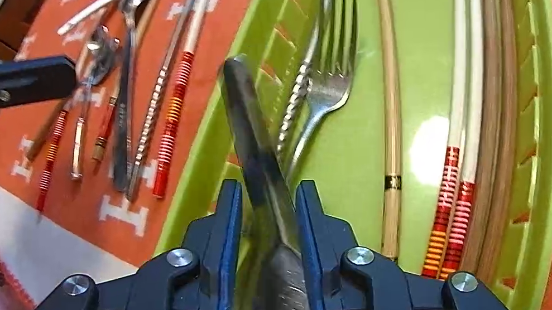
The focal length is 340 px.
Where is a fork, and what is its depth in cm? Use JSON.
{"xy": [334, 74], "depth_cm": 16.7}
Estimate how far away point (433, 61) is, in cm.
14.7
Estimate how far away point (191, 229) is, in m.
0.09
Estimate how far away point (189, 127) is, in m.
0.20
